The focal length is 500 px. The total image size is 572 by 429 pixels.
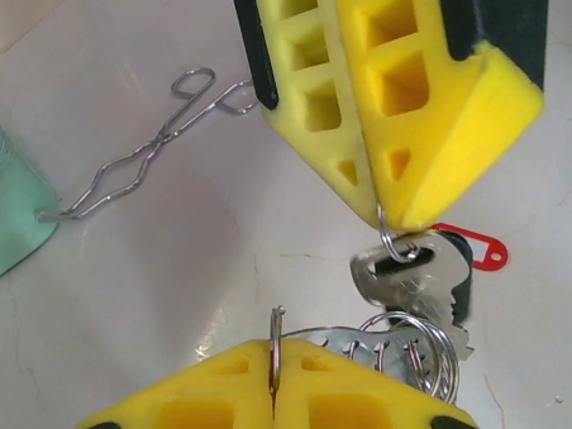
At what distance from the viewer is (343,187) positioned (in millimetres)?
102

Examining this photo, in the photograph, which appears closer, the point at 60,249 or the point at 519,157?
the point at 519,157

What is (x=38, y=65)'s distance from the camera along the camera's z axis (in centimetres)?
60.1

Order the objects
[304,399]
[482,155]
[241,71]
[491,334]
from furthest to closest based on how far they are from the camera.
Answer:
[241,71] > [491,334] > [482,155] > [304,399]

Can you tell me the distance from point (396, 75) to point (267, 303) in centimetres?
23.1

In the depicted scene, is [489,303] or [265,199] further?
[265,199]

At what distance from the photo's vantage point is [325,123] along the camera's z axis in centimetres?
10.6

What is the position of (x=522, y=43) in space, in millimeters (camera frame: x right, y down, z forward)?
(45, -33, 94)

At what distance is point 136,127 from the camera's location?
0.463 m

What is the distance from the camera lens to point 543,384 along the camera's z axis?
0.245 meters

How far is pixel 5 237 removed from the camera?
35.2cm

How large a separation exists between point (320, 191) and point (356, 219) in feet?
0.122

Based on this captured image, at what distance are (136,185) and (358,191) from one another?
1.092 feet

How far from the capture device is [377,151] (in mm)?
95

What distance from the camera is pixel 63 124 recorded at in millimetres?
493

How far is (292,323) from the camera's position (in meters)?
0.294

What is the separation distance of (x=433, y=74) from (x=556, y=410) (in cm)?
21.4

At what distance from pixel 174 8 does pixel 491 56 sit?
0.622 meters

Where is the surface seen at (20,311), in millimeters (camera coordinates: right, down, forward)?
(-185, 68, 343)

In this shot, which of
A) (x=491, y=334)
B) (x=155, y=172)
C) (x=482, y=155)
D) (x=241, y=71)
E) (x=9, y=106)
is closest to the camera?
(x=482, y=155)

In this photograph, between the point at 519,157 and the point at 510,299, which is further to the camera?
the point at 519,157

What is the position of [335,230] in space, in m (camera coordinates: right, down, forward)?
(0.033, 0.010, 0.331)
